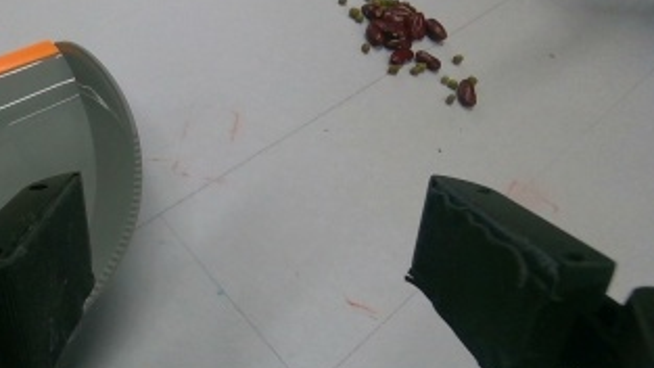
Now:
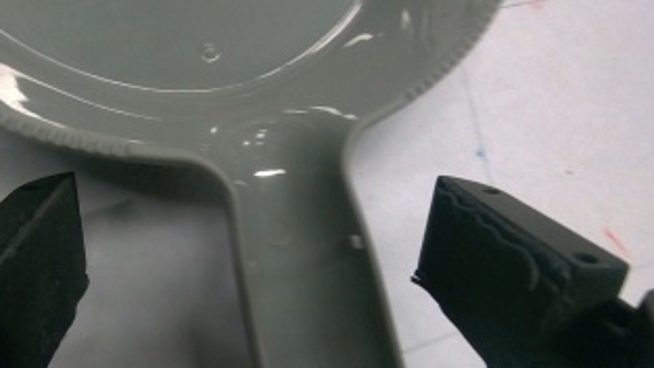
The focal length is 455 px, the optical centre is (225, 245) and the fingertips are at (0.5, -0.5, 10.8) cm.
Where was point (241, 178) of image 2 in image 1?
out of view
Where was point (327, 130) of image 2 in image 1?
[80, 337]
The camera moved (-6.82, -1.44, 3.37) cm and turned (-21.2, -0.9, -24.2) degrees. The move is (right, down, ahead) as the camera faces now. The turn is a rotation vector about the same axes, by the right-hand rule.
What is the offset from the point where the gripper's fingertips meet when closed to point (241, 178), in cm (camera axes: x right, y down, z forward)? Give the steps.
In image 1: out of view, so can't triangulate
Depth by eye ~ 10.2 cm
Right of the camera = (x - centre x) * depth / focal length = (241 - 225) * 10.2 / 455 = 0.4 cm
Down from the camera = (y - centre y) * depth / focal length = (178 - 245) * 10.2 / 455 = -1.5 cm
From the fingertips = (right, down, depth) - fingertips = (0.4, -1.5, 10.2) - (0.5, -0.5, 10.8) = (-0.1, -1.0, -0.6) cm
If I closed now, would that point be between the fingertips? maybe
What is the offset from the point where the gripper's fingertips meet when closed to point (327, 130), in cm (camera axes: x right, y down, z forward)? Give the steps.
In image 1: (80, 337)
Lens distortion: small
Corrected for the turn = (80, 337) rotated by (21.2, 0.9, 24.2) degrees = (96, 104)
Shift in x = 96 - 327 = -231 px
Pixels from centre = 96 - 225 = -129 px
Depth = (focal length * move right - pixels from centre * move ahead) / shift = (455 * (-6.82) - (-129) * 3.37) / (-231) = (-3103.1 - (-434.73)) / (-231) = -2668.37 / (-231) = 11.6 cm
Right of the camera = (x - centre x) * depth / focal length = (327 - 225) * 11.6 / 455 = 2.6 cm
Down from the camera = (y - centre y) * depth / focal length = (130 - 245) * 11.6 / 455 = -2.9 cm
From the fingertips = (right, down, depth) - fingertips = (2.6, -2.9, 11.6) - (0.5, -0.5, 10.8) = (2.1, -2.4, 0.8) cm
If I closed now, would that point be between the fingertips? no
